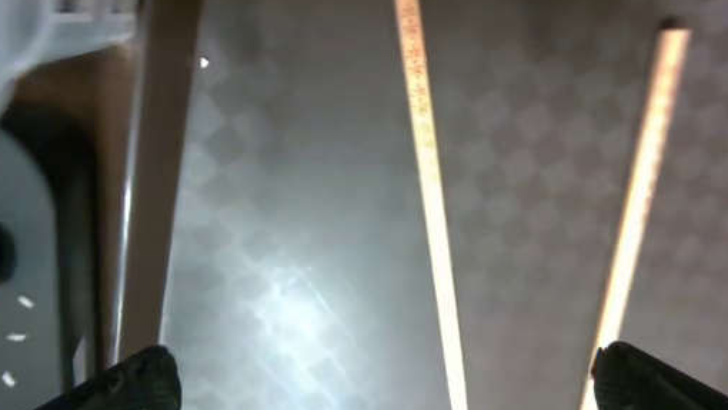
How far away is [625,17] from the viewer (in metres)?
0.159

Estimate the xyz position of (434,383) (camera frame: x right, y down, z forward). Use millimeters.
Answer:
(33, 82, 212)

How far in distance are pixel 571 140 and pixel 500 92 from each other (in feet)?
0.118

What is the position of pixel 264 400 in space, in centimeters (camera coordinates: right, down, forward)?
(-4.3, 8.6, 20.5)

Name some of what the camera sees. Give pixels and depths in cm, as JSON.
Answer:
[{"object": "checkered tray", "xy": [280, 205], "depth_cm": 17.2}]

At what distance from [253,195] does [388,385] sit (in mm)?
107

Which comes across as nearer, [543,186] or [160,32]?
[160,32]

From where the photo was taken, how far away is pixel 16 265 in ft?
0.555

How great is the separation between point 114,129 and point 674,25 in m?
0.199

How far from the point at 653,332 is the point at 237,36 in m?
0.221

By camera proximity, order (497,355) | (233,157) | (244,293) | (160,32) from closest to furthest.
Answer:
(160,32) < (233,157) < (244,293) < (497,355)

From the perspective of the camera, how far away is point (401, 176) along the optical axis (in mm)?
173

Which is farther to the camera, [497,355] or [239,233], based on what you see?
[497,355]

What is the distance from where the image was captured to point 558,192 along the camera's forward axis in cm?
18.2

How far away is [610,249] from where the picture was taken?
19.4 centimetres

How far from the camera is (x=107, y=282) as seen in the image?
176 millimetres

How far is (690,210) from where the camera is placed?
7.52 inches

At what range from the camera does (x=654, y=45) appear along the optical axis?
0.535 ft
